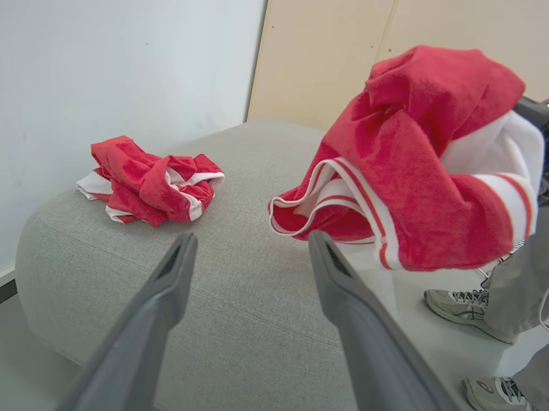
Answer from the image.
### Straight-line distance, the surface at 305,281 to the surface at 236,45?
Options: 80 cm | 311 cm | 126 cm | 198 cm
126 cm

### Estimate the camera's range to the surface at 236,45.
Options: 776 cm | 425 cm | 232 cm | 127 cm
127 cm

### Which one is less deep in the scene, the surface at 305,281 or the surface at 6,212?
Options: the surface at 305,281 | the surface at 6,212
the surface at 305,281

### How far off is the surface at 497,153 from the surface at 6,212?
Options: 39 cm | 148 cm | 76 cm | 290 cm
76 cm

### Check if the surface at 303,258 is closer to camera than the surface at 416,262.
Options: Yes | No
No

